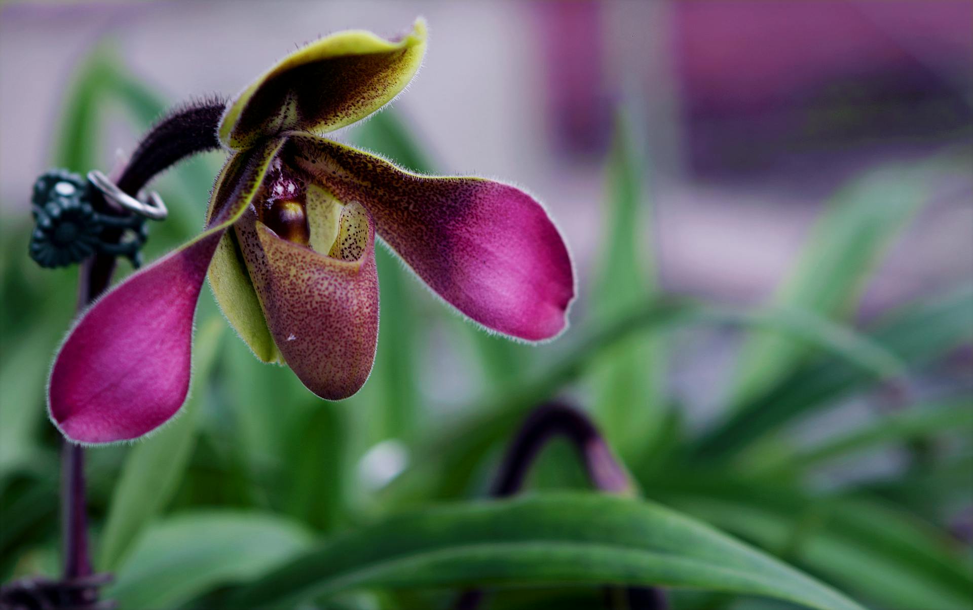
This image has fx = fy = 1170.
- Which is farther out, the paphiopedilum flower located at x=309, y=250 or the flower stem located at x=97, y=278? Tell me briefly.
- The flower stem, by depth.
- Would you mind estimating how wide the ornamental black clip located at x=85, y=222 is? Tell me briefly.
- Around 1.4 cm across.
- Width across the flower stem located at x=97, y=278, please. Answer in a sentence.
- It measures about 0.3 cm.
- What's the biggest dimension of the paphiopedilum flower located at x=309, y=250? Tell me briefly.
- Roughly 7.5 cm.
- Quick question, how long is the ornamental black clip located at x=85, y=222? Answer in a sentence.
- I'd put the ornamental black clip located at x=85, y=222 at 2.2 cm.
